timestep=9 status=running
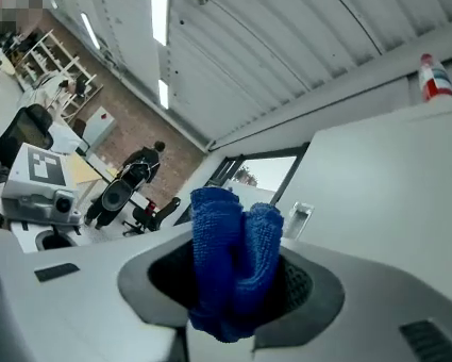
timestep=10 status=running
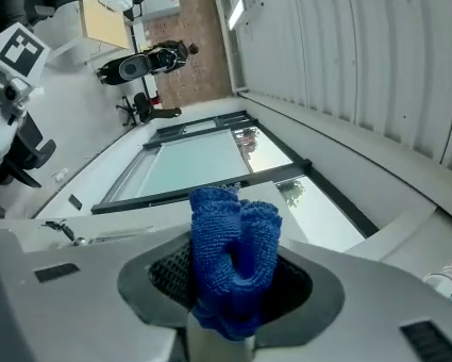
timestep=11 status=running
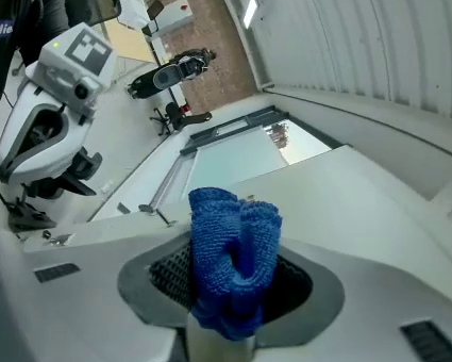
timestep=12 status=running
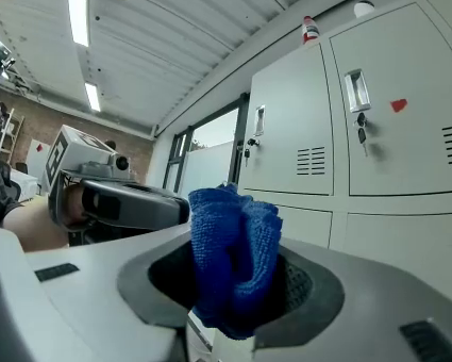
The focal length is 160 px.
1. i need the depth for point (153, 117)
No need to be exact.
Maybe 367 cm.
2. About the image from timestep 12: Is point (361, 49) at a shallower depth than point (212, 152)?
yes
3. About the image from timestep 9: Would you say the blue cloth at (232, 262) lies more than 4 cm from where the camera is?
yes
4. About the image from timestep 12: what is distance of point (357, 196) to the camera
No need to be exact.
Point (357, 196) sits about 24 cm away.
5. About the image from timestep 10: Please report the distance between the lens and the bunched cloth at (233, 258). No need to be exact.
I'd say 8 cm.
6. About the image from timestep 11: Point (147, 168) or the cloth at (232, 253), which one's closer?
The cloth at (232, 253).
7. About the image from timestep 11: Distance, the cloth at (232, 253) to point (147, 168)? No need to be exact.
The distance is about 224 cm.
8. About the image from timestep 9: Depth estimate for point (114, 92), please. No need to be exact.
Close to 367 cm.
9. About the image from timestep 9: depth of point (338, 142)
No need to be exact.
It's 25 cm away.
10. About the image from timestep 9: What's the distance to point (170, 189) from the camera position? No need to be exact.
462 cm.
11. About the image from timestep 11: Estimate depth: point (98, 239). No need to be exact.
Approximately 28 cm.
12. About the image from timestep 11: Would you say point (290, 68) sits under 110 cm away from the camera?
no
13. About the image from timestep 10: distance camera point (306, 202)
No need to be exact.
Estimated at 122 cm.
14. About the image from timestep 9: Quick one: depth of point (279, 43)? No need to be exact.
It's roughly 100 cm from the lens.
